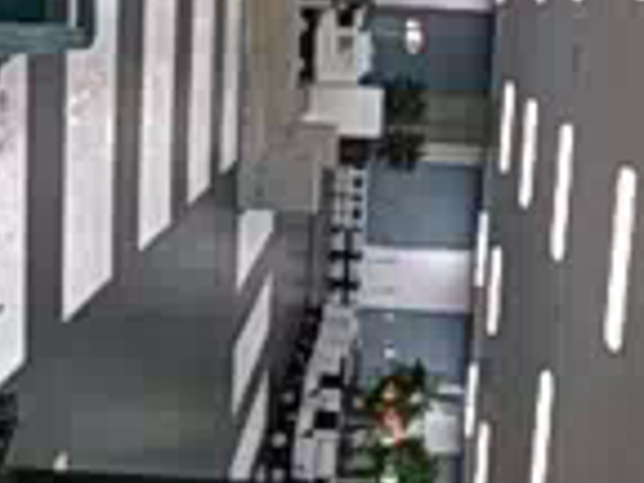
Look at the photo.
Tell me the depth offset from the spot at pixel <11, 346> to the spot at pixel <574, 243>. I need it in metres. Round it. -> 5.0 meters
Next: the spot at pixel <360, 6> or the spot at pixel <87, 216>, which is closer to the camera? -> The spot at pixel <87, 216>
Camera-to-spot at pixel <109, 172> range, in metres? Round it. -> 3.7 meters
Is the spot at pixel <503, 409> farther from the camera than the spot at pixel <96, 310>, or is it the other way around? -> The spot at pixel <503, 409>
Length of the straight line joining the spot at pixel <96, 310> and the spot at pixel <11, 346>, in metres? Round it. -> 0.8 meters
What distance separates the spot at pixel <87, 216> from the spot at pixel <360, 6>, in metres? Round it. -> 6.4 meters
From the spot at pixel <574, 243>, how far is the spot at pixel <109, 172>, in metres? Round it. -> 5.1 meters
